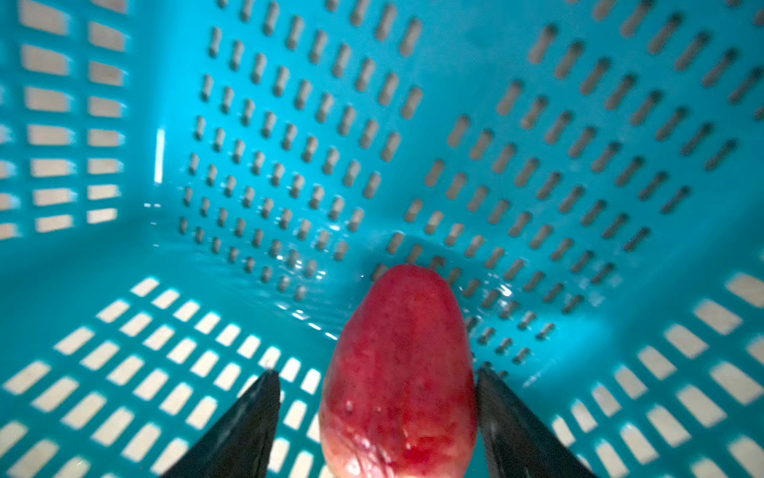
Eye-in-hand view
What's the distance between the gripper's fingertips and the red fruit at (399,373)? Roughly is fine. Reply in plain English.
Distance from the fingertips to the red fruit at (399,373): 1 cm.

